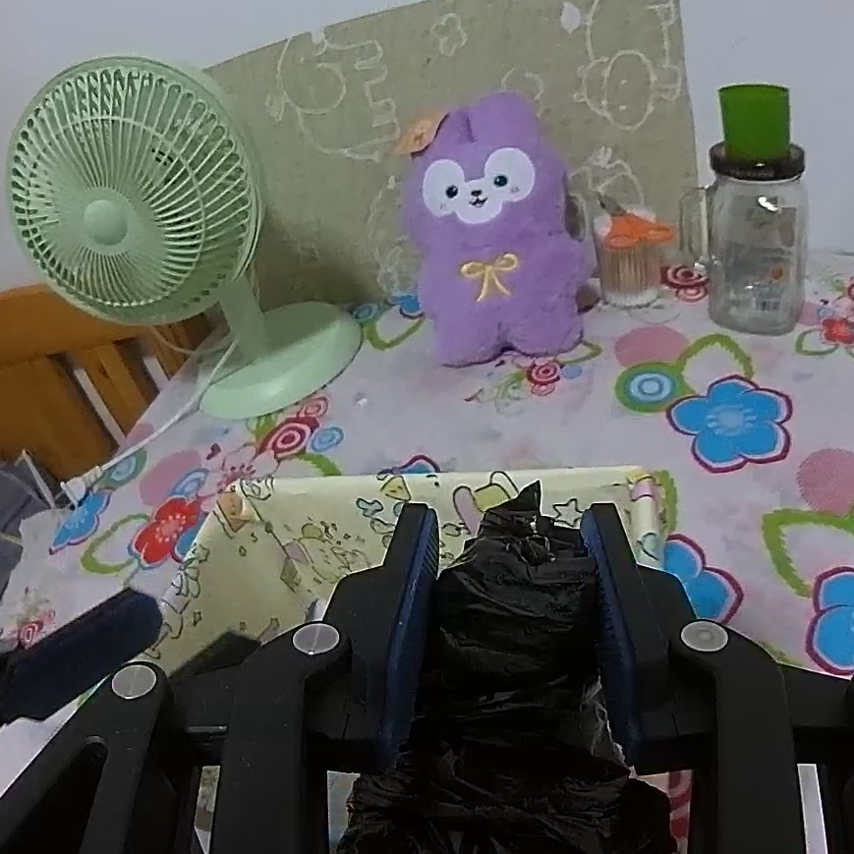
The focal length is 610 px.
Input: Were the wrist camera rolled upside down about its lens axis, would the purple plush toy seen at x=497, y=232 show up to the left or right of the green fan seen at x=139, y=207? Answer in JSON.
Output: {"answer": "left"}
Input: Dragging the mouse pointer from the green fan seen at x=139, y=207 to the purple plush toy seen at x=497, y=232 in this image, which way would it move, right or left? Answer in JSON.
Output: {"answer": "right"}
